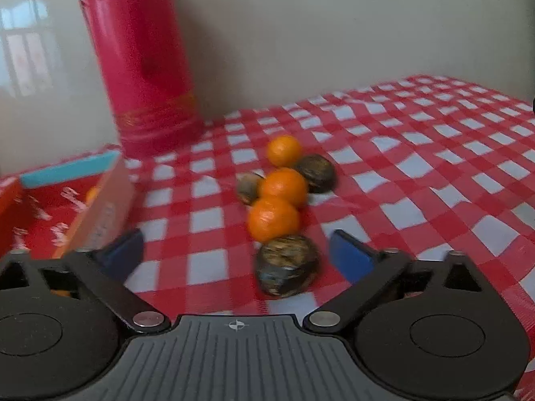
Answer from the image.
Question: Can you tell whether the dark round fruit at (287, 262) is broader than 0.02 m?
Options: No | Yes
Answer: Yes

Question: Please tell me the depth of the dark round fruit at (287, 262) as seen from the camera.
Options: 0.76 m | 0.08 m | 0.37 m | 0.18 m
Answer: 0.18 m

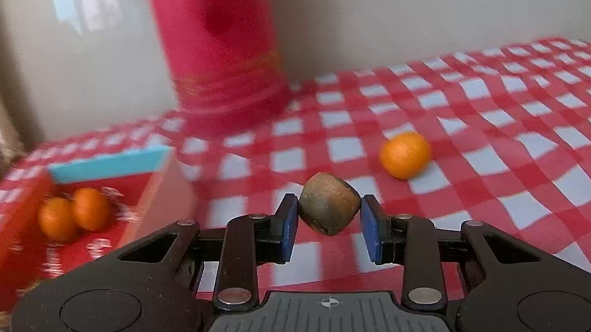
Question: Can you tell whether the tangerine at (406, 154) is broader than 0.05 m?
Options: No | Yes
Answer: No

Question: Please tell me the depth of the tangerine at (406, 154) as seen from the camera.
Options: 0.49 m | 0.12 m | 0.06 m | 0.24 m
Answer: 0.24 m

